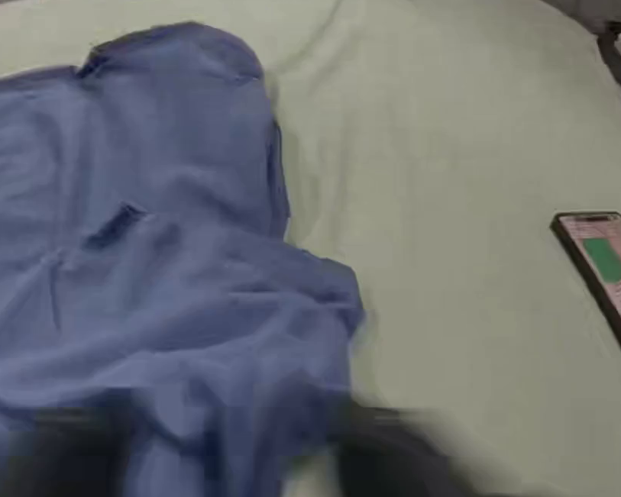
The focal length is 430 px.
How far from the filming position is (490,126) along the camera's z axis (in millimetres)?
392

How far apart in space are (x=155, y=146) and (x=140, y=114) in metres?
0.054

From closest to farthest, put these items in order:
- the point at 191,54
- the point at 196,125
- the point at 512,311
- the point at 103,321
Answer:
the point at 103,321
the point at 512,311
the point at 196,125
the point at 191,54

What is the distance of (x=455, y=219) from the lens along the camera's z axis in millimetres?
294

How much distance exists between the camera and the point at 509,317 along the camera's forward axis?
0.239 meters

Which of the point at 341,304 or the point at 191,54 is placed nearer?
the point at 341,304

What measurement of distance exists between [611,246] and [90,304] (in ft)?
1.141

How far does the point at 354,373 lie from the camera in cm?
20.9

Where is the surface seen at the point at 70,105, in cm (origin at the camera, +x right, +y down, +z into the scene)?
(-22.7, -13.7, 35.5)

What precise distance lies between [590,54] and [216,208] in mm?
697

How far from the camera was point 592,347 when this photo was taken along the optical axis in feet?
0.742

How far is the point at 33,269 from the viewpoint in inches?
8.81

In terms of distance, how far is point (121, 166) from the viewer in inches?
11.64

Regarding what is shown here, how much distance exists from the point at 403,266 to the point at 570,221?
0.474ft

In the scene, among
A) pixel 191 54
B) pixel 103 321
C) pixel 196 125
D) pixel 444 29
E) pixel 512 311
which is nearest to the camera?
pixel 103 321

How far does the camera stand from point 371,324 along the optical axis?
230 millimetres

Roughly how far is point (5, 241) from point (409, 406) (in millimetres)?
267

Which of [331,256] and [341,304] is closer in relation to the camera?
[341,304]

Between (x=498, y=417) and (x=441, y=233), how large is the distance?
12.7 centimetres

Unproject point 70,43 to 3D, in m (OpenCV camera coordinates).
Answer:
(-0.349, -0.306, 0.527)

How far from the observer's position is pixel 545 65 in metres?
0.534

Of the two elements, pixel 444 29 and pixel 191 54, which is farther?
pixel 444 29

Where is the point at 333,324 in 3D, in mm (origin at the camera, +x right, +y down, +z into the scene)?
(12, 38, 213)
